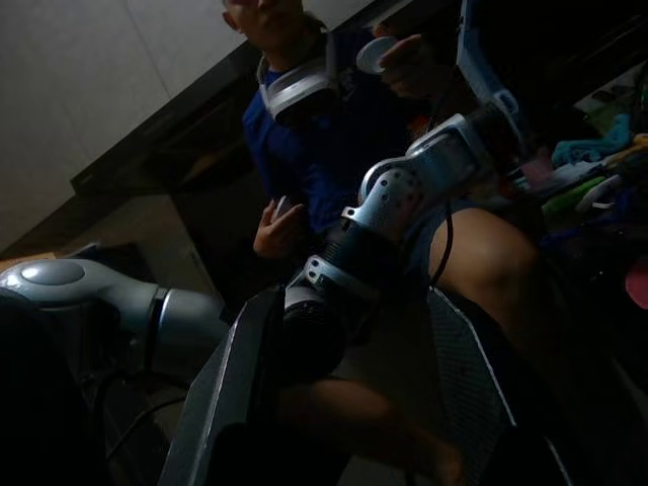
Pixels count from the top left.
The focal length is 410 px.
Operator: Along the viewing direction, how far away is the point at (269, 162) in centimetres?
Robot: 97.8
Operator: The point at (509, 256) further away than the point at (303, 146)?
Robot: No.
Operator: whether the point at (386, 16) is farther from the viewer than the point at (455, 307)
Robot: Yes.
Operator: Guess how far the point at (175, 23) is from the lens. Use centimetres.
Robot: 113.1
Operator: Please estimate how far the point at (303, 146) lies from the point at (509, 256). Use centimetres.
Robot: 54.4
